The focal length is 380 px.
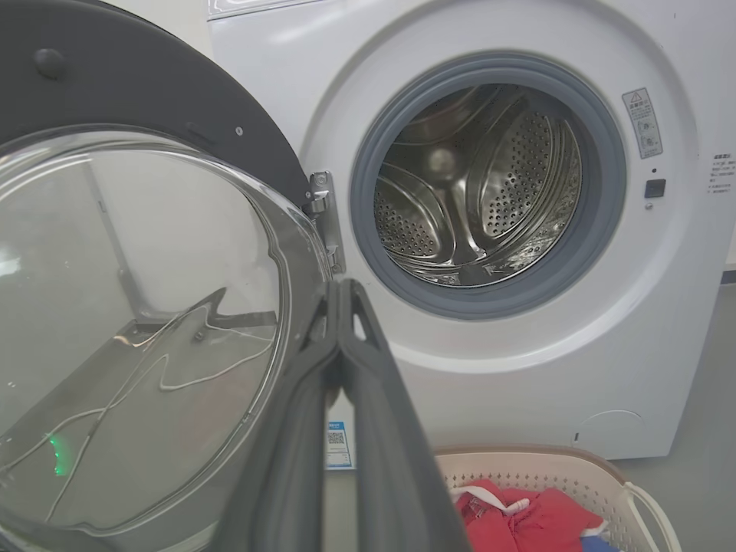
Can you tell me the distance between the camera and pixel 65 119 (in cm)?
21.7

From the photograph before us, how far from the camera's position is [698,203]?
44.1cm

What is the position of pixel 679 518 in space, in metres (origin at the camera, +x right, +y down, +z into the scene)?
(0.468, 0.365, 0.554)

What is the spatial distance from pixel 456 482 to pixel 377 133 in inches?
19.84

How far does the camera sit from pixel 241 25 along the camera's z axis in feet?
1.283

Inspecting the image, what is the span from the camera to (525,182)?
81.9 centimetres

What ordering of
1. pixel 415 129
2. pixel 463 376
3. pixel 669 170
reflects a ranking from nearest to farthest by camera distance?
pixel 669 170
pixel 463 376
pixel 415 129

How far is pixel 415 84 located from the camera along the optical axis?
42.8 centimetres

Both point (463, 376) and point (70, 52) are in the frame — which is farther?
point (463, 376)

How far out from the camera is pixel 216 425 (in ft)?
1.125

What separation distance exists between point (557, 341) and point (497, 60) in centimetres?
38.7

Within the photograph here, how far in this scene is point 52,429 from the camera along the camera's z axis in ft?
0.776

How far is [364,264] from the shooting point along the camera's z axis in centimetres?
52.2

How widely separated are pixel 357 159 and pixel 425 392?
36.0 cm

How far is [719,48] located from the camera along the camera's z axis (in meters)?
0.374

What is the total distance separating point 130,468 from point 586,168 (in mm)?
572

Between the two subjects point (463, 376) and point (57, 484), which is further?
point (463, 376)

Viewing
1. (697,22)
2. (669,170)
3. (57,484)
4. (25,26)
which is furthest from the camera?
(669,170)

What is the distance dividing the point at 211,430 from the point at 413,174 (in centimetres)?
65.8

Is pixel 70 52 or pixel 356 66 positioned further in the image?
pixel 356 66

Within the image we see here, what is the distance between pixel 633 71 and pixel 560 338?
0.349 metres

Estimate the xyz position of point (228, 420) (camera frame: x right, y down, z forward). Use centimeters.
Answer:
(-13.1, 13.6, 35.0)

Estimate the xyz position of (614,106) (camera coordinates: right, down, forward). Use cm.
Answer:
(28.3, -19.4, 42.3)
